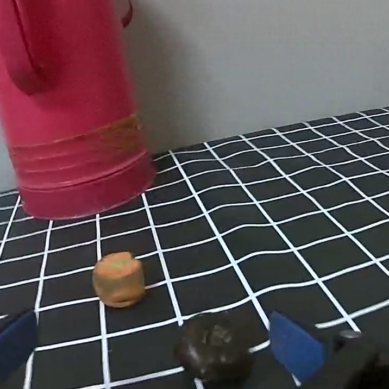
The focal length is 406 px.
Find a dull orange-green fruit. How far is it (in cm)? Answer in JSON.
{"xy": [119, 279], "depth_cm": 24.6}
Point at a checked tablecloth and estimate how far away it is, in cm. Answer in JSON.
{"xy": [354, 218], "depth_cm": 29.1}
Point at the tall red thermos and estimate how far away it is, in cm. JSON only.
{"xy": [61, 54], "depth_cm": 31.1}
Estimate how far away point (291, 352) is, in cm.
11.6
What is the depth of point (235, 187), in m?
0.371
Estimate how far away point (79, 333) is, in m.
0.237
